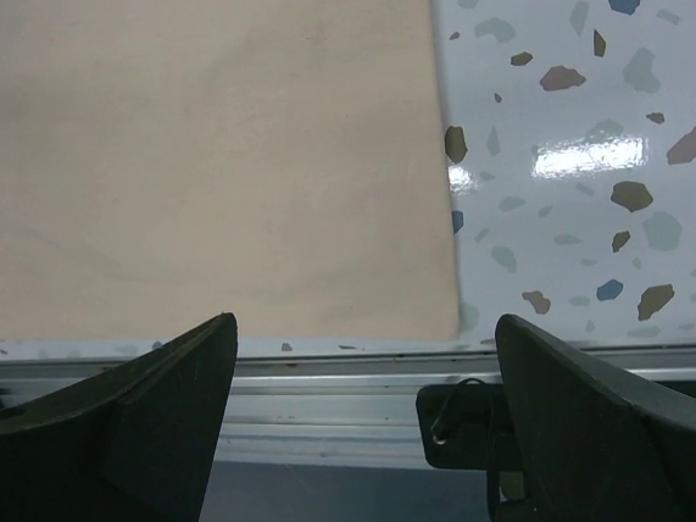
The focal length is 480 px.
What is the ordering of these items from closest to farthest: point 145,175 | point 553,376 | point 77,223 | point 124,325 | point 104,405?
1. point 104,405
2. point 553,376
3. point 145,175
4. point 77,223
5. point 124,325

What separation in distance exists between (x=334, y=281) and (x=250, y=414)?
0.152 metres

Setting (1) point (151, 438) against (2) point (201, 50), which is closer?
(1) point (151, 438)

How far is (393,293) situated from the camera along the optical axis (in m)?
0.309

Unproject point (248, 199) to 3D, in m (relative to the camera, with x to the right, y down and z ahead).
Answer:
(-0.063, -0.039, 0.307)

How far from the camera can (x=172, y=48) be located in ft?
0.913

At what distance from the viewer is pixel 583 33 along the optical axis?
0.227m

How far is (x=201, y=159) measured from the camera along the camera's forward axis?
0.304 metres

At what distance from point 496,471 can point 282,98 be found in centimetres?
28.2

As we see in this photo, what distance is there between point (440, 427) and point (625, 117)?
229 millimetres

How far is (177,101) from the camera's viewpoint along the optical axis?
291mm

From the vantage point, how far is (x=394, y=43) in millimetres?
249

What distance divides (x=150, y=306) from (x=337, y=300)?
0.150m

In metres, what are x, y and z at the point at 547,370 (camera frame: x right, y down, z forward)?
(0.045, 0.024, 0.105)

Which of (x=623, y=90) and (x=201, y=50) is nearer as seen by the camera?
(x=623, y=90)

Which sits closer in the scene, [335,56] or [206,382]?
[206,382]

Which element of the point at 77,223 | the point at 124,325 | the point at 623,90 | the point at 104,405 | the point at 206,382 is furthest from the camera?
the point at 124,325

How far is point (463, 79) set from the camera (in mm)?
250

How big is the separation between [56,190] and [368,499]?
33.7 cm

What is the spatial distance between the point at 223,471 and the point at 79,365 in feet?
0.513

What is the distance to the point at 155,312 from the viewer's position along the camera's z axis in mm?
370

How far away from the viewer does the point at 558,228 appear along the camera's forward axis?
0.268 m

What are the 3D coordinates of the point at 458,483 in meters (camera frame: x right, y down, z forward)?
(0.086, 0.172, 0.364)
